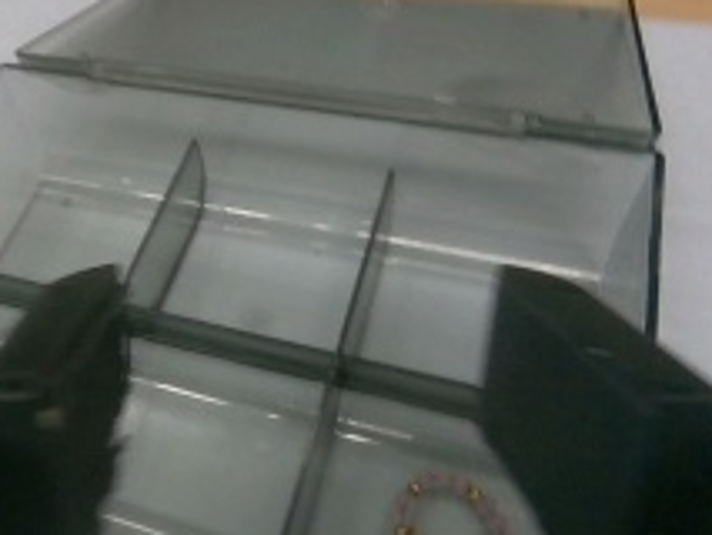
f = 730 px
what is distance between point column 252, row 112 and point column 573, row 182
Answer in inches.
Close to 3.5 inches.
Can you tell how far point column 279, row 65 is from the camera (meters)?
Close to 0.267 meters.
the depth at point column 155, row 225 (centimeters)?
That's 19.8 centimeters.
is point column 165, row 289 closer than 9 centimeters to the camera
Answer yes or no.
No.
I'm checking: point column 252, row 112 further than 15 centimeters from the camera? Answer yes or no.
Yes.
